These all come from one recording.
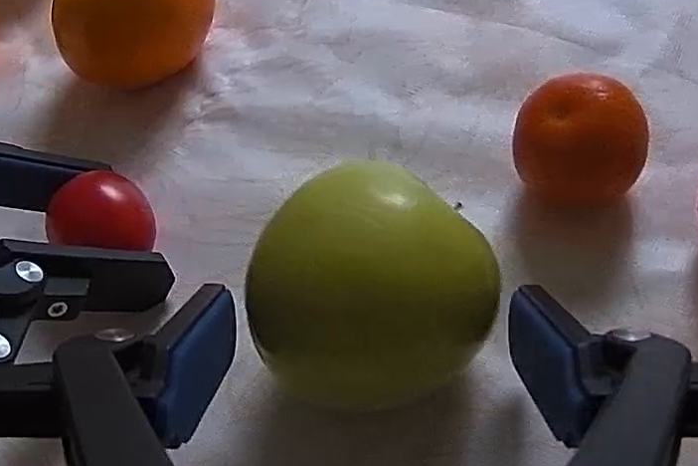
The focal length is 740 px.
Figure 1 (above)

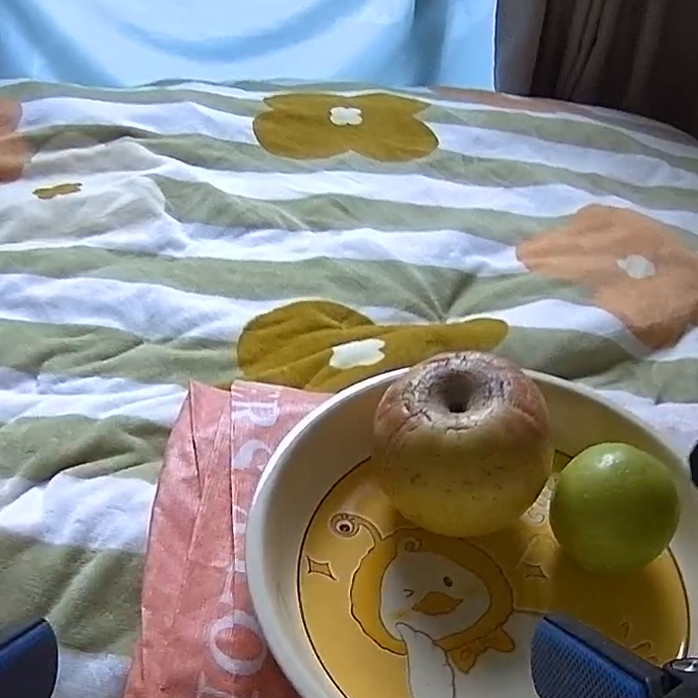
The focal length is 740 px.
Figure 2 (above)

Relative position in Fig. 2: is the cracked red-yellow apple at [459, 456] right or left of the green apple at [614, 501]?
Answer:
left
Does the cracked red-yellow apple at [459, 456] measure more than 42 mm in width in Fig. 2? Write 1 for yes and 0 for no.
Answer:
1
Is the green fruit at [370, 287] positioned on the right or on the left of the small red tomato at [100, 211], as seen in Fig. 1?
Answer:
right
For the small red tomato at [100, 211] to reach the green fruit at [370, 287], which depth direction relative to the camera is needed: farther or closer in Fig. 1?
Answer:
closer
